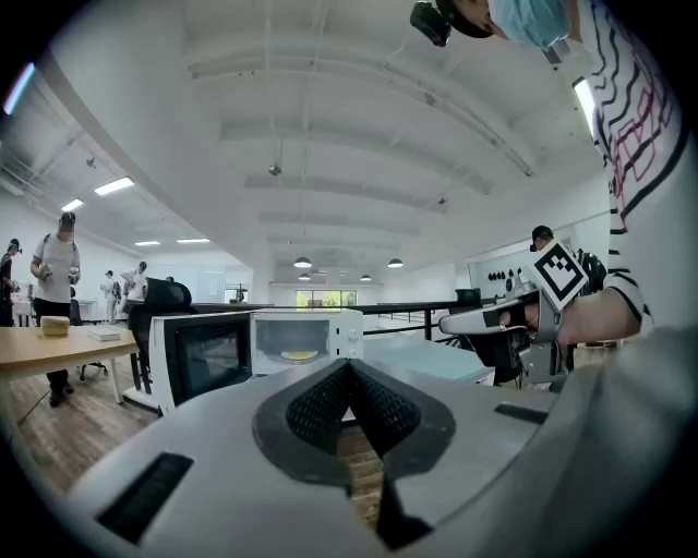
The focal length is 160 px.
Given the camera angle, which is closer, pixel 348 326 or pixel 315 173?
pixel 348 326

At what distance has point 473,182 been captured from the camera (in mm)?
3070

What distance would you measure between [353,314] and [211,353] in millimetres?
479

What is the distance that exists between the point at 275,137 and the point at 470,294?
3.521 metres

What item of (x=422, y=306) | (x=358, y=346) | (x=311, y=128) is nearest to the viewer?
(x=358, y=346)

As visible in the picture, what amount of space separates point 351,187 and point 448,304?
3262 mm

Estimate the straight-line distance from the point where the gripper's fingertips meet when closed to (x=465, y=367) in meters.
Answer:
0.713

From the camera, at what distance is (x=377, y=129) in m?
2.132

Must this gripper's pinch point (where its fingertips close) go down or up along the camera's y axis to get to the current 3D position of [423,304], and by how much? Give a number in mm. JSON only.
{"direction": "down", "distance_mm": 199}

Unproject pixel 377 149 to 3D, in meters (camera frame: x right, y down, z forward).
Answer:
(0.528, -2.333, 2.486)

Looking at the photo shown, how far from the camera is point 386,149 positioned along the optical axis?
8.264ft

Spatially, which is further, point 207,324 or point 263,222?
point 263,222

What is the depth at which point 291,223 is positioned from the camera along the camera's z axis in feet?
14.362

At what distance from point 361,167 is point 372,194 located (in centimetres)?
83.0

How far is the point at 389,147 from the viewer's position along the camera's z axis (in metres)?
2.508

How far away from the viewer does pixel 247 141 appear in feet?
6.507

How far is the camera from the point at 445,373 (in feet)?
1.757

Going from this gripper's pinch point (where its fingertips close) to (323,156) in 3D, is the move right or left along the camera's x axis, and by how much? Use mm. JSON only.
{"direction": "left", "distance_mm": 473}

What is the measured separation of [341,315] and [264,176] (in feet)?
11.770

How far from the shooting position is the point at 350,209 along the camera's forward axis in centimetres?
422.2

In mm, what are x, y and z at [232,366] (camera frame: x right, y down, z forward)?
(-374, 284, 433)

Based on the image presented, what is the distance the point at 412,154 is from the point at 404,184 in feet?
2.800

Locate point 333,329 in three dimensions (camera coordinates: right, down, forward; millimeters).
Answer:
(-60, 197, 626)

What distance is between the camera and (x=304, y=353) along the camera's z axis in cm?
68.1

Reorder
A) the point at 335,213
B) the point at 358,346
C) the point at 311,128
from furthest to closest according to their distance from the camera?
1. the point at 335,213
2. the point at 311,128
3. the point at 358,346

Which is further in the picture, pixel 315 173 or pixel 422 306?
pixel 315 173

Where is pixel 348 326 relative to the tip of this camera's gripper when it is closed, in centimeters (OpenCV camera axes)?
(-0.8, 12.5, 49.9)
